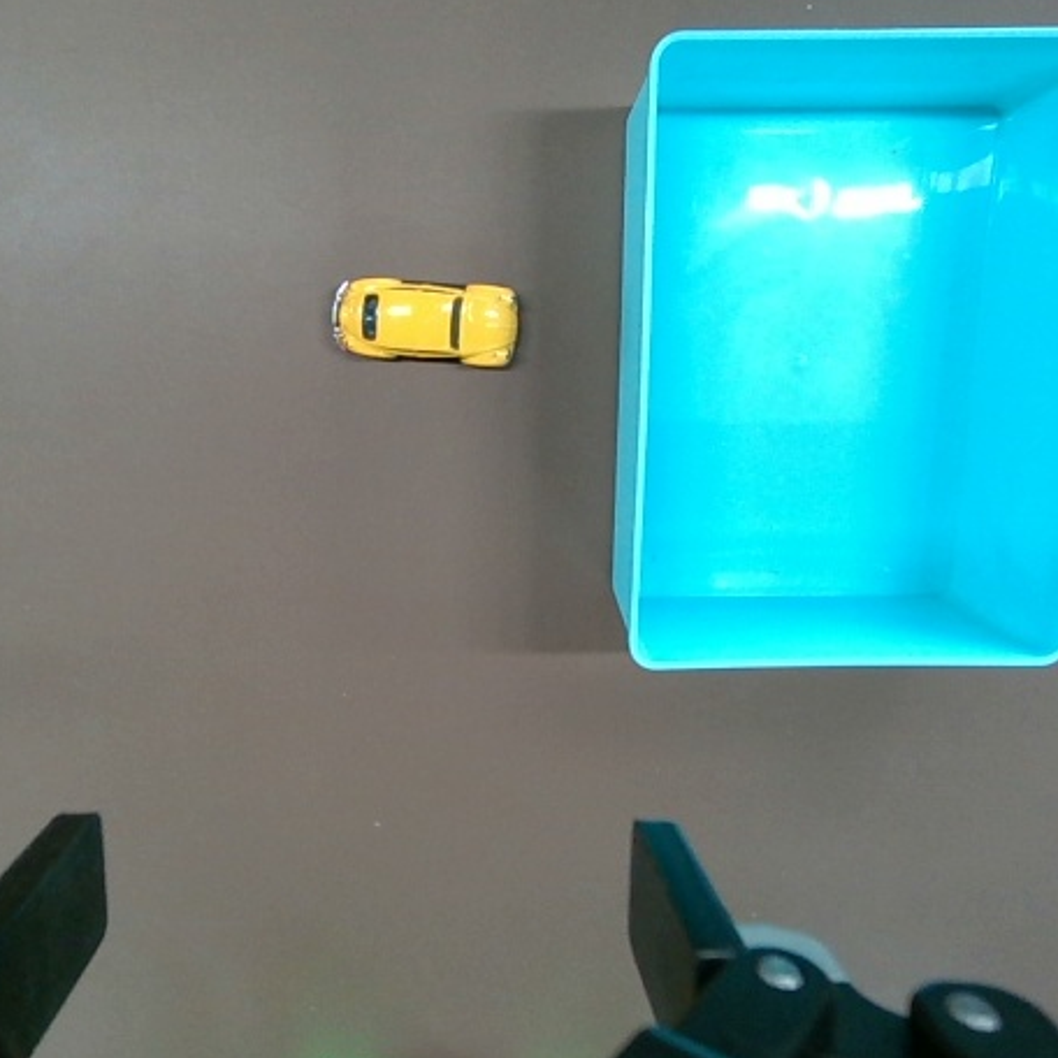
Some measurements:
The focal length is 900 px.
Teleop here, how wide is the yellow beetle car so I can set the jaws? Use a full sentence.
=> The yellow beetle car has a width of 45mm.
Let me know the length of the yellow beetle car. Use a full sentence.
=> The span of the yellow beetle car along its longest direction is 115mm.
